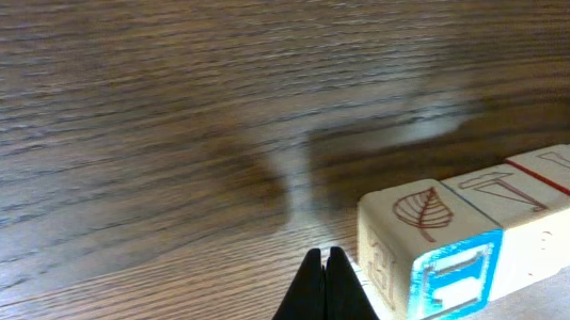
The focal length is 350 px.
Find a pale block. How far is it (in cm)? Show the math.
Pixel: (428, 238)
Edge pixels: (403, 185), (460, 316)
Size in the image = √((460 - 403)² + (316 - 185)²) = 143 px
Real size ≈ 4.1 cm
Distance from the camera = focal length × real size / size in the image = 350 × 4.1 / 143 = 10.0 cm
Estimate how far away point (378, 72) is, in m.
0.098
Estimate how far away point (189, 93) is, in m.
0.081
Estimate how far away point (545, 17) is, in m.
0.113
